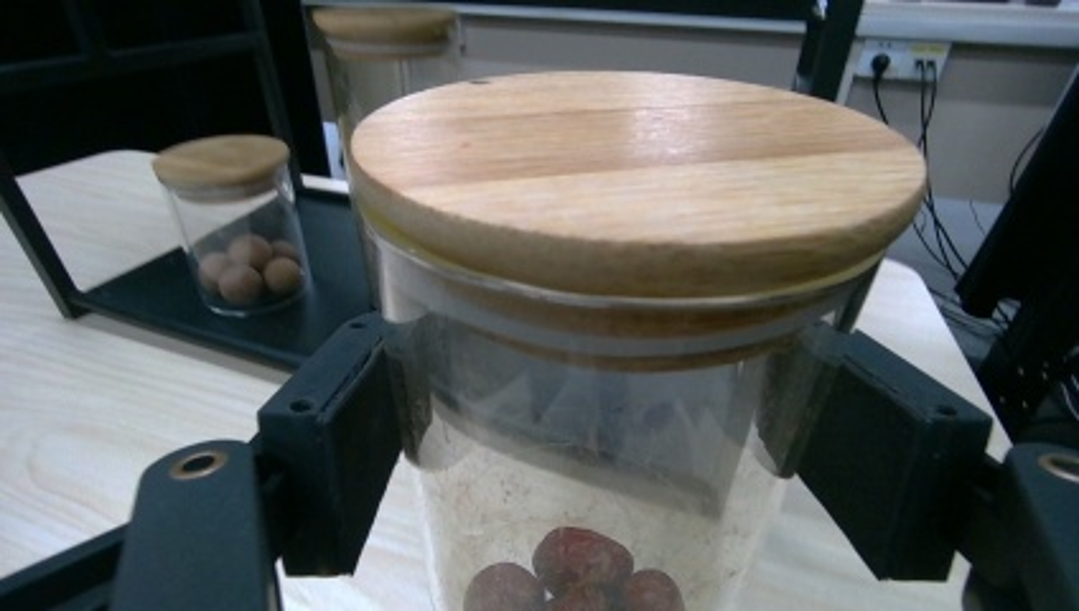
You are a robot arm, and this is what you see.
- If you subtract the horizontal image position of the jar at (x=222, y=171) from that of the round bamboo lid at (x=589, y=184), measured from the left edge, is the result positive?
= yes
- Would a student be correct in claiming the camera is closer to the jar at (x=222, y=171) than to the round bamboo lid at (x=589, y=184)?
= no
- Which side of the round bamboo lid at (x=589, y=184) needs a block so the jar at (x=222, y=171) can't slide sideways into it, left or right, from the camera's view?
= left
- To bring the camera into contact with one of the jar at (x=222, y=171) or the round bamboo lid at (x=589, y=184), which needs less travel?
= the round bamboo lid
